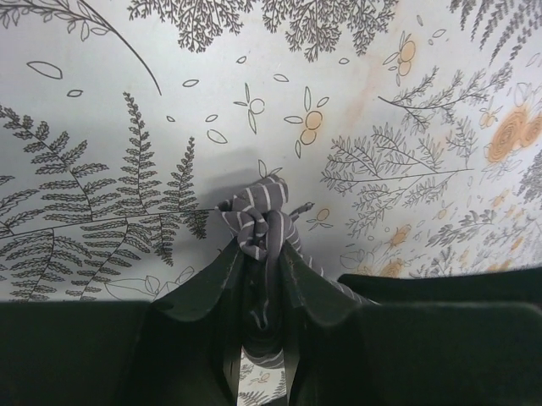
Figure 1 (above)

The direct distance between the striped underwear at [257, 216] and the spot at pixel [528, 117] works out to 0.255 m.
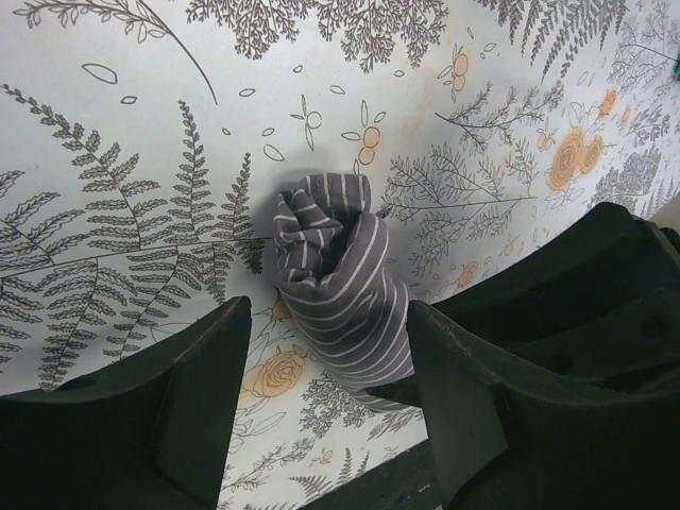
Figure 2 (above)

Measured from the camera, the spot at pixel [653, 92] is 0.351 m away.
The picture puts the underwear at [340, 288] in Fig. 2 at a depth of 0.145 m.
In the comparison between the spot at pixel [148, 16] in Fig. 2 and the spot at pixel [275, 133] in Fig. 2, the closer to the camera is the spot at pixel [148, 16] in Fig. 2.
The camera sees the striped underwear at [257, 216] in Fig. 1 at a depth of 0.140 m.
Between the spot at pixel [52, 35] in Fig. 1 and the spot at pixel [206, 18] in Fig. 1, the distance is 0.047 m.
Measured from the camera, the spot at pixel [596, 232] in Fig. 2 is 0.164 m away.
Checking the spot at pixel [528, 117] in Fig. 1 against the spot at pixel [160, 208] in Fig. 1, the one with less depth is the spot at pixel [160, 208] in Fig. 1.
